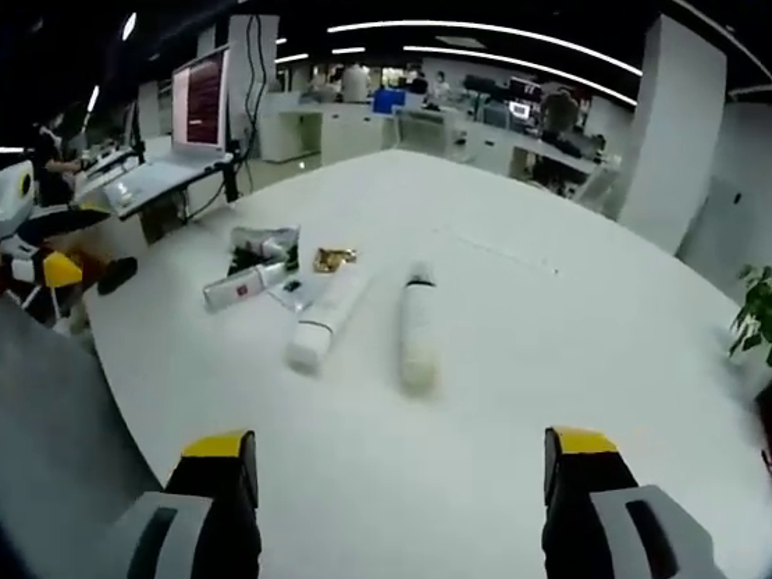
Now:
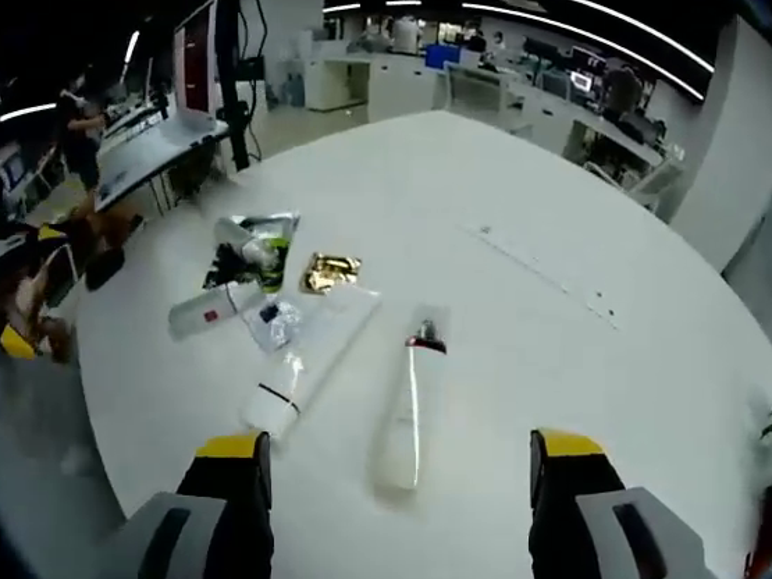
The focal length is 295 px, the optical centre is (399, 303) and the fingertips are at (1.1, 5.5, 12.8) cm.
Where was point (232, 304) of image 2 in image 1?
[261, 280]
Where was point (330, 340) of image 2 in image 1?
[349, 293]
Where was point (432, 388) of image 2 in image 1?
[432, 307]
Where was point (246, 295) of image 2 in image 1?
[272, 274]
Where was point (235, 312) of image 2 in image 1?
[262, 288]
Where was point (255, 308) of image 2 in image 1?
[279, 284]
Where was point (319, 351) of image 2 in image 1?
[342, 299]
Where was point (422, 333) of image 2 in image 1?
[416, 277]
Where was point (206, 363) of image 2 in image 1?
[241, 326]
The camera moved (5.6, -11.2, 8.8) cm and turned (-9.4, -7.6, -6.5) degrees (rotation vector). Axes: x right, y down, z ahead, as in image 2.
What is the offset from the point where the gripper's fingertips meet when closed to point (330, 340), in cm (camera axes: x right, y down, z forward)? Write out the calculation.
Match in image 1: (349, 293)
Lens distortion: small
With the camera's turn undone = (349, 293) rotated by (9.4, 7.6, 6.5) degrees = (392, 241)
Parallax in y = 241 - 340 = -99 px
Pixels from centre = 241 - 303 = -62 px
Depth = (focal length * move down - pixels from centre * move ahead) / parallax = (295 * (-11.2) - (-62) * 8.8) / (-99) = (-3304 - (-545.6)) / (-99) = -2758.4 / (-99) = 27.9 cm
Right of the camera: about -6.7 cm
Down from the camera: about 3.5 cm
From the fingertips = (right, down, depth) - fingertips = (-6.7, 3.5, 27.9) - (1.1, 5.5, 12.8) = (-7.8, -2.0, 15.1) cm
Between the fingers? no
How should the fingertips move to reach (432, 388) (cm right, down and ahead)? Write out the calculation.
Match in image 1: (432, 307)
Lens distortion: small
With the camera's turn undone = (432, 307) rotated by (9.4, 7.6, 6.5) degrees = (475, 264)
Parallax in y = 264 - 388 = -124 px
Pixels from centre = 264 - 303 = -39 px
Depth = (focal length * move down - pixels from centre * move ahead) / parallax = (295 * (-11.2) - (-39) * 8.8) / (-124) = (-3304 - (-343.2)) / (-124) = -2960.8 / (-124) = 23.9 cm
Right of the camera: about 2.8 cm
Down from the camera: about 7.1 cm
From the fingertips = (right, down, depth) - fingertips = (2.8, 7.1, 23.9) - (1.1, 5.5, 12.8) = (1.7, 1.6, 11.1) cm
Between the fingers? no
